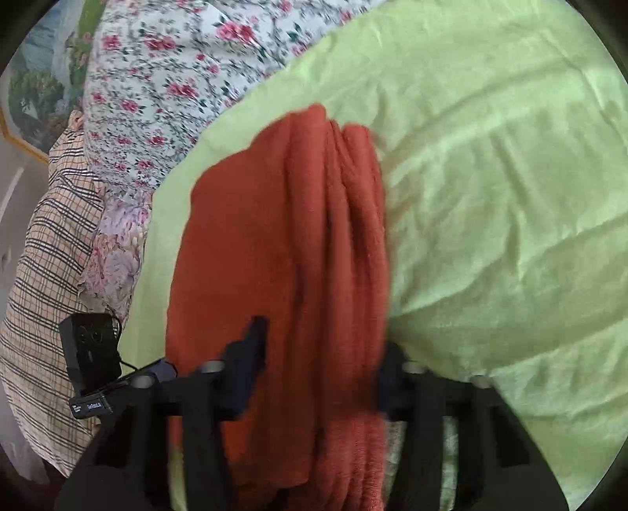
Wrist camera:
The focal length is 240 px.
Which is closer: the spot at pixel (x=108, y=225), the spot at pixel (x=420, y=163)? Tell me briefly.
The spot at pixel (x=420, y=163) is closest.
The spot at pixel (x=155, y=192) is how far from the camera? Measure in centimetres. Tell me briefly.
I'd say 54.6 centimeters.
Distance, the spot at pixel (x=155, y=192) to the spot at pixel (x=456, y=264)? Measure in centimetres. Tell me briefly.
Just about 69.6 centimeters.
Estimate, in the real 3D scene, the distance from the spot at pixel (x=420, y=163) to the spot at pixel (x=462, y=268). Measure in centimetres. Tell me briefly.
The distance is about 5.9 centimeters.
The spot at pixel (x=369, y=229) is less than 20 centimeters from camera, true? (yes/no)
yes
